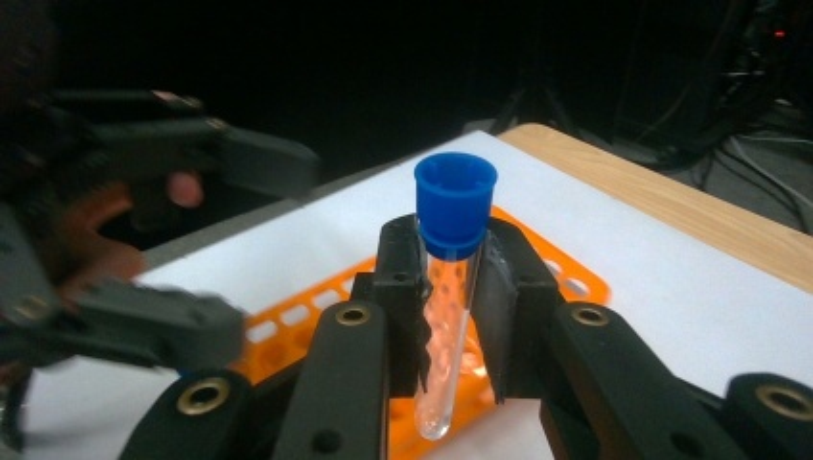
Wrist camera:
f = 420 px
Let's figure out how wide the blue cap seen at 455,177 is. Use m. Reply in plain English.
About 0.013 m, judging by the image.
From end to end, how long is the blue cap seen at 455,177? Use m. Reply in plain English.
Maybe 0.020 m.
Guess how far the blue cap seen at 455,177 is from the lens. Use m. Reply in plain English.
Estimated at 0.076 m.
